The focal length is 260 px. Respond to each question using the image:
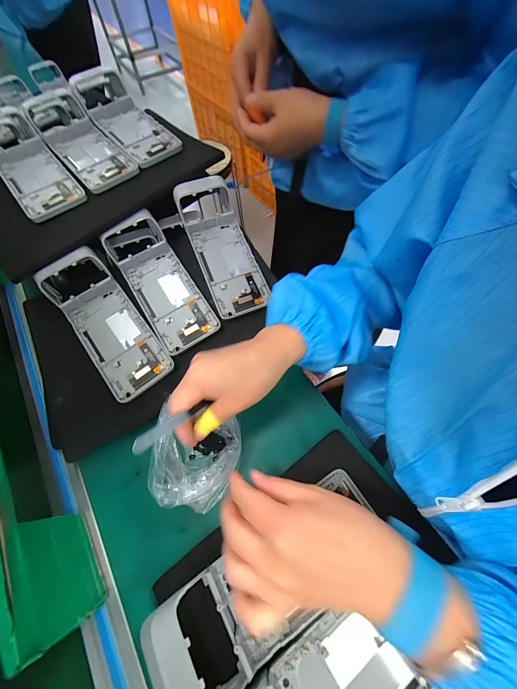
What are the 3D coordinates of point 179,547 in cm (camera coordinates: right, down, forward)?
(-8.3, 21.4, 27.0)

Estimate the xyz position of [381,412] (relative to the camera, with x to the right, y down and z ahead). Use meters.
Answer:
(0.173, 0.096, 0.360)

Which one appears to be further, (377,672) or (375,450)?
(375,450)

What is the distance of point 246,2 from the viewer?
1.254ft

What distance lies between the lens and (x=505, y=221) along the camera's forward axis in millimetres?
145

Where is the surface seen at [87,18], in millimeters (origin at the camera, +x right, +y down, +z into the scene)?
(-710, -1356, 1065)

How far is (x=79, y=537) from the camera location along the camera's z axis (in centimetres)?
26.3

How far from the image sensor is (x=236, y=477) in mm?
219

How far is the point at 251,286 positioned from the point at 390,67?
279 mm

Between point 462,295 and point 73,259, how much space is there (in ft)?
1.394

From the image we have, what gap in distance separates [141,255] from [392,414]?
385 mm

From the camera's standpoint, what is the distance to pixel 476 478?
16.6cm

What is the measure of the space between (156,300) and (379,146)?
0.340 metres

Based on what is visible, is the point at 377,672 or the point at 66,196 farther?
the point at 66,196

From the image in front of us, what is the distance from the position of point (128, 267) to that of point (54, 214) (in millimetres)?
116

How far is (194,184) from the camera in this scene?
0.379 meters

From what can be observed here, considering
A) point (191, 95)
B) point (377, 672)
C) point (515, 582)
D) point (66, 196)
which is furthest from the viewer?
point (191, 95)

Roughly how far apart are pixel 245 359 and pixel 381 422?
24.5 centimetres

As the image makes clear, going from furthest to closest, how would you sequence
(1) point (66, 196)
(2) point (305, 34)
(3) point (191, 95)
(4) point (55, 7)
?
(3) point (191, 95), (4) point (55, 7), (1) point (66, 196), (2) point (305, 34)

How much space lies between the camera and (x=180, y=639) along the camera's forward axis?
198mm

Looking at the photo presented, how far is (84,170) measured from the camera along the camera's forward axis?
39.1cm

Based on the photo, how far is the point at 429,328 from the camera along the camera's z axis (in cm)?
18.8

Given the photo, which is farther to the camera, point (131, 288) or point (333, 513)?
point (131, 288)
